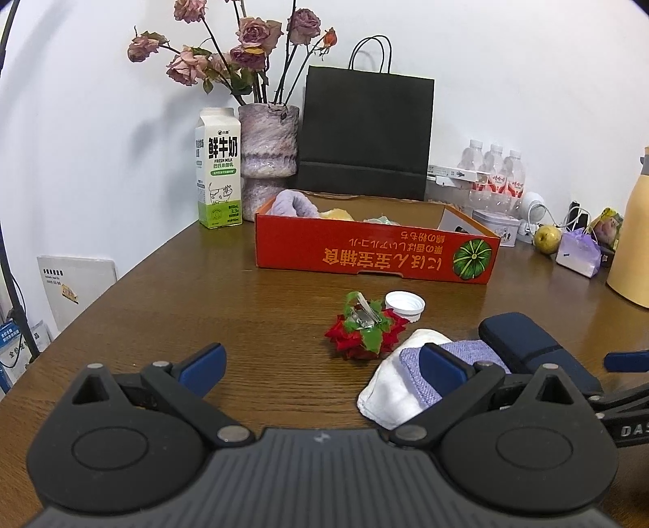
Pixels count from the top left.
Depth estimate for the red flower clip near x=365, y=332, please. Measure in inches. Number only.
=> 8.4
Depth estimate for the red box near x=372, y=251, please. Measure in inches. Number only.
=> 14.6
Depth estimate for the table near x=170, y=284, please. Measure in inches. Number only.
=> 13.1
Depth estimate for the spot at pixel x=328, y=130, please. Measure in inches. Number only.
=> 21.1
Depth estimate for the spot at pixel x=468, y=368, please. Measure in inches. Number only.
=> 3.8
Depth estimate for the spot at pixel x=229, y=17, please. Measure in inches. Number only.
=> 20.0
how far is the table near x=170, y=284 from the red box near x=372, y=251 in real life
Measure in inches. Number only.
=> 9.9
